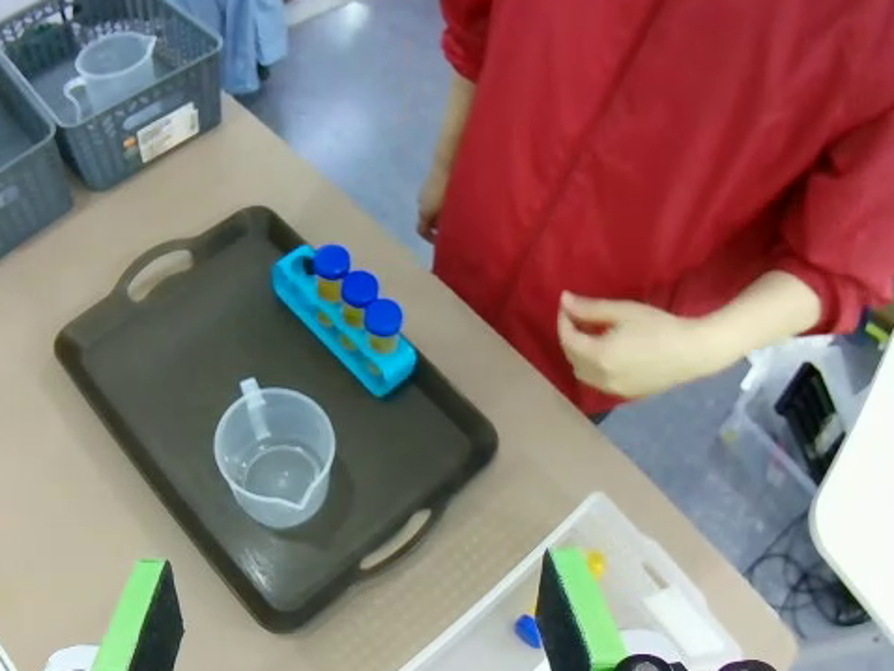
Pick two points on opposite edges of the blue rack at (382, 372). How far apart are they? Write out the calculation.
Physical size ≈ 17.6 cm
Opposite edges: (281, 259), (402, 380)
Size in pixels = √((402 − 281)² + (380 − 259)²) = 171 px
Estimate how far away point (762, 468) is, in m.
1.609
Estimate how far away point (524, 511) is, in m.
0.633
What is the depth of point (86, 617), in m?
0.572
